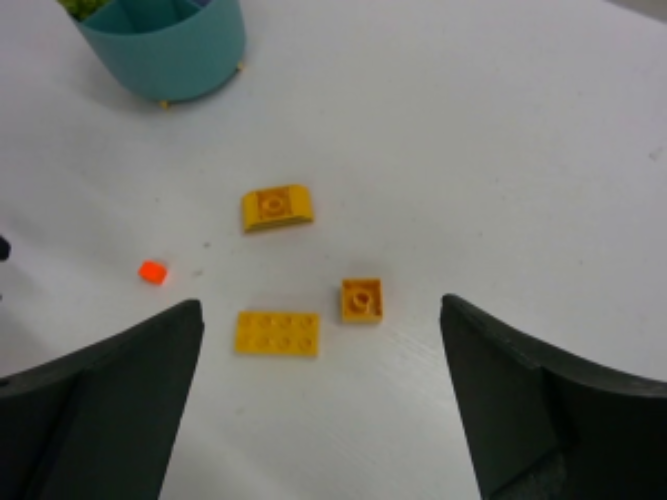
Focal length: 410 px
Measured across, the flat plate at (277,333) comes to 3.2 centimetres.
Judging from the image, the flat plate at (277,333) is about 6.3 centimetres long.
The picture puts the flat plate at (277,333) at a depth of 31.6 centimetres.
